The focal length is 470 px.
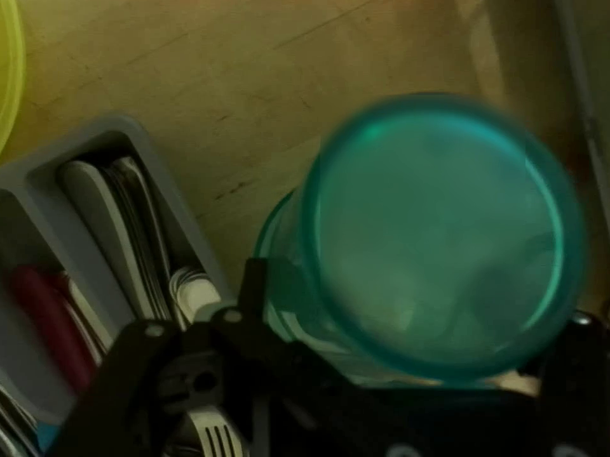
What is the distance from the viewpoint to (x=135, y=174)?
0.760 feet

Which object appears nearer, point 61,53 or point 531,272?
point 531,272

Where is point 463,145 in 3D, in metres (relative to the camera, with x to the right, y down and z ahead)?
(0.036, -0.019, 0.107)

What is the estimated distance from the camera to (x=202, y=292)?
0.230 meters

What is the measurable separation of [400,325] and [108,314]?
0.164 meters

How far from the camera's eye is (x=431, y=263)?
104mm

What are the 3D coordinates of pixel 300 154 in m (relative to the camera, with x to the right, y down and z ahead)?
(-0.002, -0.039, 0.243)

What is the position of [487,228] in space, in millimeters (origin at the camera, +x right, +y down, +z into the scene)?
(40, 0, 105)

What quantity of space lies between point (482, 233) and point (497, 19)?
17.0 centimetres

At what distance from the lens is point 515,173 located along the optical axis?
0.106 metres

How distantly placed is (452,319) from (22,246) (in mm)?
226

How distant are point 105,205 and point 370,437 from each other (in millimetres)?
182

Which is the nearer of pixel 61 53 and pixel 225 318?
pixel 225 318

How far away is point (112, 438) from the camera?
0.078 meters

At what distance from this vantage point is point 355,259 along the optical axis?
104 millimetres

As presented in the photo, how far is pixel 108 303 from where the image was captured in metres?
0.219

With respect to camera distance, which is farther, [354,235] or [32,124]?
[32,124]

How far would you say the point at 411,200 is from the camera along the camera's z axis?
106mm

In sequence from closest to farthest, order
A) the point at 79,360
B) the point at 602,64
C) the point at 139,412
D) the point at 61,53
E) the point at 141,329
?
the point at 139,412
the point at 141,329
the point at 602,64
the point at 61,53
the point at 79,360

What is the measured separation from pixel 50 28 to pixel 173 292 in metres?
0.140

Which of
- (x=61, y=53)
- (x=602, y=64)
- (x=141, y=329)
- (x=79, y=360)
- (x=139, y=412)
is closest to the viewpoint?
(x=139, y=412)

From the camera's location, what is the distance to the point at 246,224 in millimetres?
252

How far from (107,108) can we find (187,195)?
0.058 metres
